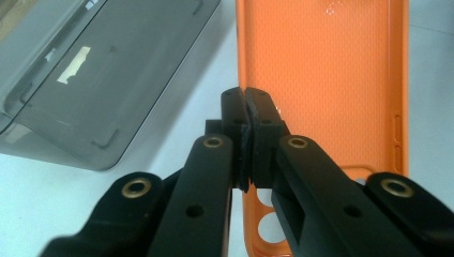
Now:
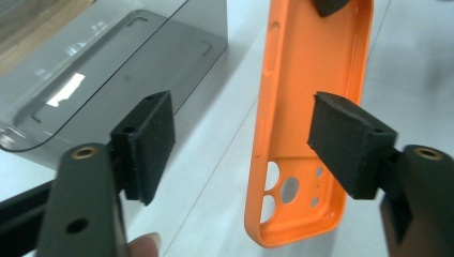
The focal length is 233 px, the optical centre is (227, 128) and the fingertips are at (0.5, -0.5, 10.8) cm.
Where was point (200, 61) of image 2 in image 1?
[191, 21]
